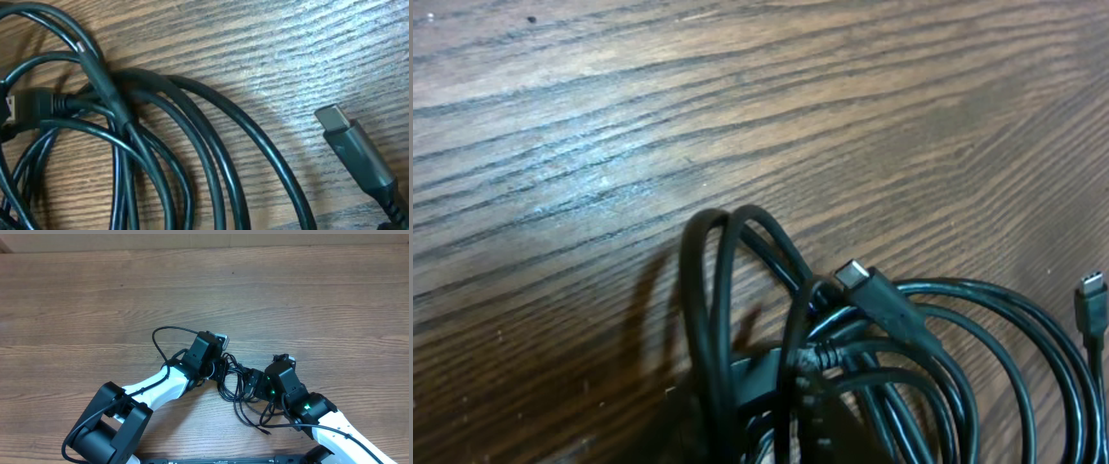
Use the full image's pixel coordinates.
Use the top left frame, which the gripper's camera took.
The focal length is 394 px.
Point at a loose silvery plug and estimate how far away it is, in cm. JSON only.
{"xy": [354, 150], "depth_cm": 12.3}
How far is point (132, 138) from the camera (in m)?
0.162
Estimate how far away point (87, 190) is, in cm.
18.5
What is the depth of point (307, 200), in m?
0.139
